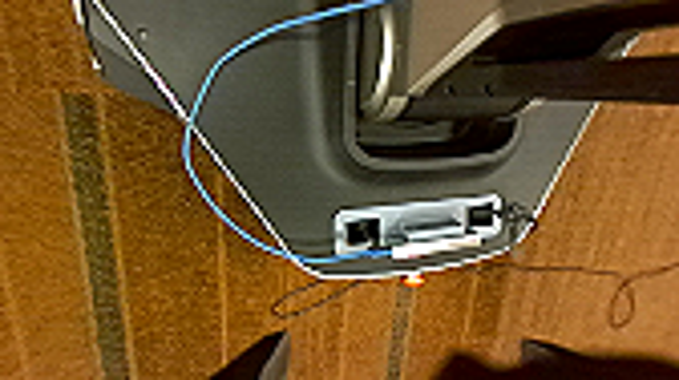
Q1. From this vantage point, how far off is the spot at pixel (652, 163), in inches? Round it. Answer in JSON.
A1. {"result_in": 42}

Q2. Say which is more distant from the camera: the spot at pixel (410, 216) or the spot at pixel (515, 313). Answer in JSON.
A2. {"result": "spot at pixel (515, 313)"}

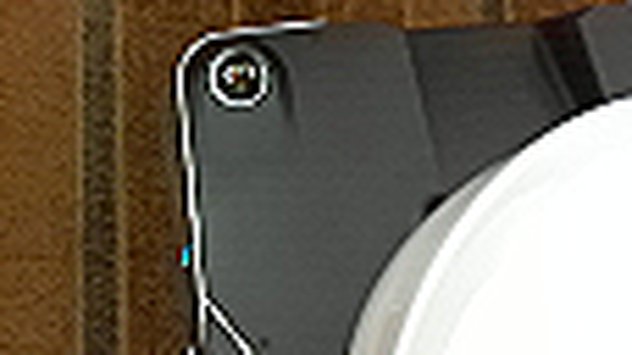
Q3. From this vantage point, how far off is the spot at pixel (263, 285), in inches? Round it. Answer in JSON.
A3. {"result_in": 17}

Q4. Say which is more distant from the camera: the spot at pixel (474, 346) or the spot at pixel (152, 36). Answer in JSON.
A4. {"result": "spot at pixel (152, 36)"}

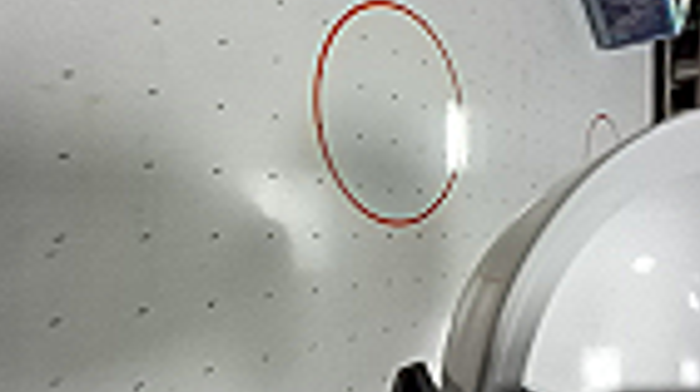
Q5. From this vantage point, how far off is the spot at pixel (354, 131), in inches? Round it. Answer in JSON.
A5. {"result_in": 9}

Q6. Say which is more distant from the camera: the spot at pixel (449, 344) or the spot at pixel (662, 325). Answer in JSON.
A6. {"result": "spot at pixel (662, 325)"}

